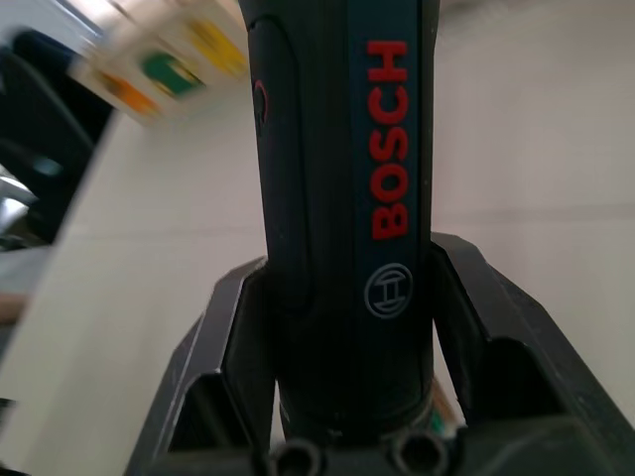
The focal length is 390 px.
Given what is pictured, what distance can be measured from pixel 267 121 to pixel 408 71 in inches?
1.01

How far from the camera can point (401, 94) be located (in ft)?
0.209

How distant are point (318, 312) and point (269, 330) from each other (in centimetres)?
1.6

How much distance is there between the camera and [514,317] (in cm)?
6.1

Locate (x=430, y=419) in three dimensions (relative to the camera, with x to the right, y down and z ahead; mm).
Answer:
(29, 47, 97)

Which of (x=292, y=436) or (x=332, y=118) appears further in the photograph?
(x=292, y=436)

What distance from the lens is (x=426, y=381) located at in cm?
8.6

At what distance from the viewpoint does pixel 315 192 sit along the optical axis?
0.065 meters

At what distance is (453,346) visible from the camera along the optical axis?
0.230 ft

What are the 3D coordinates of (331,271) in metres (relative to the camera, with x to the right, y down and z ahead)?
(0.003, 0.007, 0.068)

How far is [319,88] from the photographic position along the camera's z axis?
0.060 meters

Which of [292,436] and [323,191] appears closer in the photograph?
[323,191]

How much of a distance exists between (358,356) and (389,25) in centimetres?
5.8

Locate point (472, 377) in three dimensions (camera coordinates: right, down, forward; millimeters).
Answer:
(26, 24, 63)

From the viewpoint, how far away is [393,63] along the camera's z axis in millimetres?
61

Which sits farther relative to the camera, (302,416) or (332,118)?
(302,416)

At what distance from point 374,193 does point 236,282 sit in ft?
0.111

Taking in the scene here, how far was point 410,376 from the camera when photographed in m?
0.080

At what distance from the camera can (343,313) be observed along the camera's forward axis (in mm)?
71

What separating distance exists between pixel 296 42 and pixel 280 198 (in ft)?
0.085
